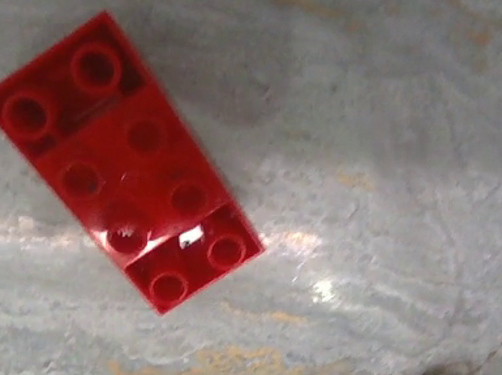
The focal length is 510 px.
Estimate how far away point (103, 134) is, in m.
0.103
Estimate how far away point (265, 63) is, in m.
0.125
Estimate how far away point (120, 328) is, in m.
0.149
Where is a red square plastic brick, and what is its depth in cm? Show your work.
Position in the image: (86, 113)
Edges: (42, 54), (201, 288)
Apparent span = sqrt((201 - 42)**2 + (288 - 54)**2) = 283 px
Physical span ~ 6.2 cm
Distance from the camera = focal length * physical span / apparent span = 510 * 6.2 / 283 = 11.2 cm
